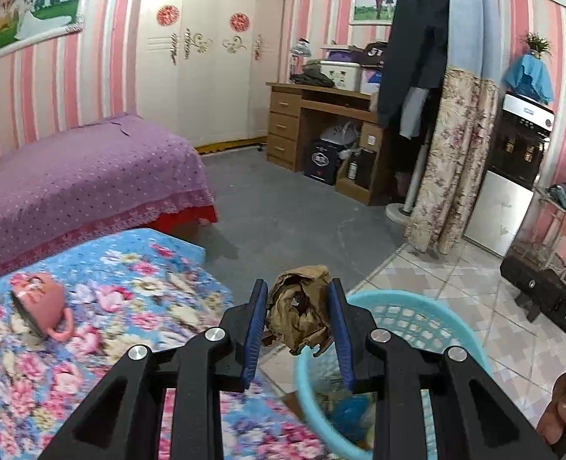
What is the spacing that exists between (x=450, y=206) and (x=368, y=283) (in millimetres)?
552

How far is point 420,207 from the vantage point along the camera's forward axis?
1102 millimetres

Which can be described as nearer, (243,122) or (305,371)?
(305,371)

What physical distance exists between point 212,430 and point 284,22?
3186 millimetres

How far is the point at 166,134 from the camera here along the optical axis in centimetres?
106.6

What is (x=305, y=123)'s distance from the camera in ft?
6.33

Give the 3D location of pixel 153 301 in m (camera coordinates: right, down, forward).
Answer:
(-0.167, 0.092, 0.294)

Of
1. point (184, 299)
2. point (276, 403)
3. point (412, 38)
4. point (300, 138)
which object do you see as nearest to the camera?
point (276, 403)

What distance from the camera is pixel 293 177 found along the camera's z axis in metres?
2.03

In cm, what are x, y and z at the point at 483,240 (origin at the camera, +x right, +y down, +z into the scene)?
(129.6, 7.7, 130.2)

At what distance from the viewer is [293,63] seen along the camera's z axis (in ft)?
7.15

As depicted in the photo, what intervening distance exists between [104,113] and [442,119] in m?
2.87

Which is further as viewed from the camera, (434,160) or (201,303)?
(434,160)

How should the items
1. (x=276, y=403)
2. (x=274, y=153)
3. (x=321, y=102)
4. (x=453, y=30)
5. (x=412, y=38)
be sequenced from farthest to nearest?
(x=274, y=153) > (x=321, y=102) > (x=412, y=38) > (x=453, y=30) > (x=276, y=403)

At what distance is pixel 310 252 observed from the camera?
1.23 metres

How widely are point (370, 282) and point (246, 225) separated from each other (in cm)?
71.1

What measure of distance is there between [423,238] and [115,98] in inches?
115.86

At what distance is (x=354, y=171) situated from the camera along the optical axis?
1744mm

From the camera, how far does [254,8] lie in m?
1.91

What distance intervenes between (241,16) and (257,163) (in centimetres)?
157.3

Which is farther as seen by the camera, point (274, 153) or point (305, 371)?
point (274, 153)

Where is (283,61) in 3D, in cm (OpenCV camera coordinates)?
(-1.4, -187.5, 244.5)

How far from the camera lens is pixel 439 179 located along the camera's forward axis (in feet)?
3.22
